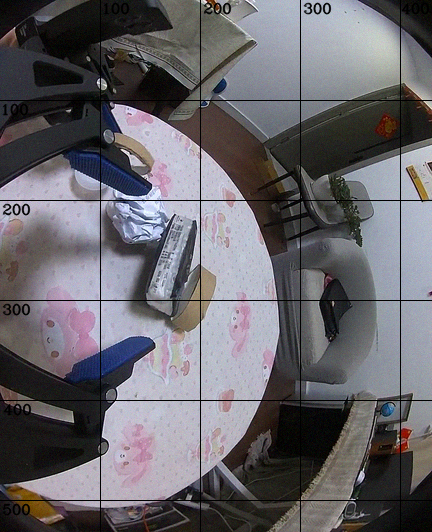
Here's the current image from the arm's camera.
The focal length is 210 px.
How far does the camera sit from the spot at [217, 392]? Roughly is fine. Depth: 8in.
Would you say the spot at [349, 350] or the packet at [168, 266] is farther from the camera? The farther one is the spot at [349, 350].
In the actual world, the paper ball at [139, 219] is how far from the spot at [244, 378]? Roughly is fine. 9in or so.
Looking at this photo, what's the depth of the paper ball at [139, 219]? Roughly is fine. Roughly 6in.
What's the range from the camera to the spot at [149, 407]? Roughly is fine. Maybe 6in.
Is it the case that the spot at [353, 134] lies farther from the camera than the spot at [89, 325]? Yes.
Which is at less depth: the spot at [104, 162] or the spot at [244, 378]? The spot at [104, 162] is closest.
